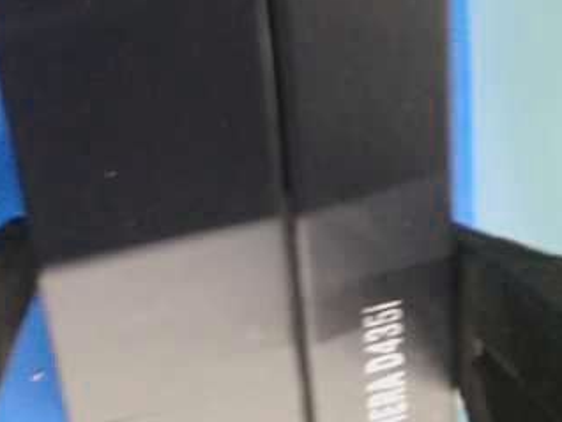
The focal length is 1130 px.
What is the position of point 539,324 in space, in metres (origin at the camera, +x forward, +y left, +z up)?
(0.120, -0.027, -0.012)

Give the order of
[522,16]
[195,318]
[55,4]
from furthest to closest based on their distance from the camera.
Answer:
1. [522,16]
2. [195,318]
3. [55,4]

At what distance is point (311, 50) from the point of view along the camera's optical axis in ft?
0.413

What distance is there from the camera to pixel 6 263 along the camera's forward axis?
15.3cm

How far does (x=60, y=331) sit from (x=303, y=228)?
0.104 ft

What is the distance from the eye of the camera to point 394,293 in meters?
0.145

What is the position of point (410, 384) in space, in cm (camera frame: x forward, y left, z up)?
(15.2, -1.7, -2.3)

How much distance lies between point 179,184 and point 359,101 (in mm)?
23

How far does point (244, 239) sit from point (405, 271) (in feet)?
0.073

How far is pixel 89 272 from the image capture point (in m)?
0.132

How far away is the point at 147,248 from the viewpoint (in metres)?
0.132

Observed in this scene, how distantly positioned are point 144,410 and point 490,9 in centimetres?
12.1

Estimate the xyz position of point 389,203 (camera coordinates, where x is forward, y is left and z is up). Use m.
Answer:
(0.138, -0.013, 0.001)

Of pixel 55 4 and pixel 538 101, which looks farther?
pixel 538 101

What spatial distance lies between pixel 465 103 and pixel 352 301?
0.104m

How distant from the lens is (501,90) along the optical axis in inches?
9.14

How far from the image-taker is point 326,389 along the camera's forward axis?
0.488ft

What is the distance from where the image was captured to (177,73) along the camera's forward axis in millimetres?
123

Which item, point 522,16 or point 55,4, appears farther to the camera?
point 522,16

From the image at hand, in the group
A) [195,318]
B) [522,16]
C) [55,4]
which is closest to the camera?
[55,4]

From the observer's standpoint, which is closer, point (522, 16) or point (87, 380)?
point (87, 380)

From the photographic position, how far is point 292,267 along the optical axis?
0.455ft
